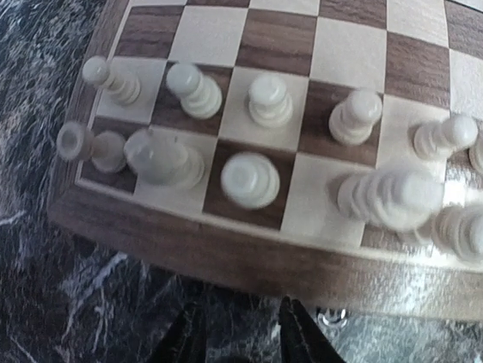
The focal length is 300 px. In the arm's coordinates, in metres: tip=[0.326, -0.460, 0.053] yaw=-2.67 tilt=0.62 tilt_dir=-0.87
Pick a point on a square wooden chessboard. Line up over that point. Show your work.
Square wooden chessboard: pixel (413, 27)
Where the gripper would land: (255, 288)
Offset right in the image ≈ 0.077 m
Offset up in the image ≈ 0.110 m
Image right, in the arm's axes = (cos(yaw), sin(yaw)) = (cos(-2.67), sin(-2.67)) = (-0.891, -0.454)
Image up, in the arm's axes = (-sin(yaw), cos(yaw)) = (0.454, -0.891)
Move = offset right · image right + offset up · image up = 0.077 · (-0.891, -0.454) + 0.110 · (0.454, -0.891) = (-0.019, -0.133) m
New position = tip + move = (0.326, -0.460) + (-0.019, -0.133) = (0.307, -0.593) m
Distance to move = √((-0.019)² + (-0.133)²) = 0.134 m
Lined up to begin with (within 0.02 m)? 0.134 ≥ 0.02, so no
